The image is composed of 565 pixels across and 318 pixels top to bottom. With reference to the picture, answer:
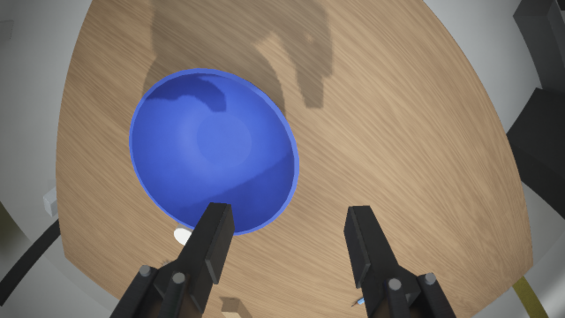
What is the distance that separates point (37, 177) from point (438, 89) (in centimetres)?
295.9

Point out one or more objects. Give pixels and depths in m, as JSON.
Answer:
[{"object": "box", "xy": [234, 309], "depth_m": 0.289}, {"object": "bowl", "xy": [214, 148], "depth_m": 0.194}]

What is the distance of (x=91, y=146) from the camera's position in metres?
0.21

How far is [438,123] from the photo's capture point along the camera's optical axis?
175 mm

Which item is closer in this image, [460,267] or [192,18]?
[192,18]

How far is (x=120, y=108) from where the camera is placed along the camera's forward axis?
185 mm

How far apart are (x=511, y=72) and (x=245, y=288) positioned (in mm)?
1662

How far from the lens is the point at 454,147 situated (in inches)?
7.21

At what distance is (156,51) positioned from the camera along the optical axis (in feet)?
0.53

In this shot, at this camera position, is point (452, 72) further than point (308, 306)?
No

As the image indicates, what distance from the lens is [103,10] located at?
0.14 m

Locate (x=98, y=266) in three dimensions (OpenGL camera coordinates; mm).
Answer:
(-393, -229, -330)

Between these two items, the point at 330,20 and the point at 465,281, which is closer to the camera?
the point at 330,20

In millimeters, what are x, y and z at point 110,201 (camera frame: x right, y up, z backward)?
(-232, -58, -241)

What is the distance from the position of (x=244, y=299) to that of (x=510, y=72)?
1666 mm

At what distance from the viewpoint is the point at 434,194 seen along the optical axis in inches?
8.15

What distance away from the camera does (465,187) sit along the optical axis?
201mm

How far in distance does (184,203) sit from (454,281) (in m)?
0.45
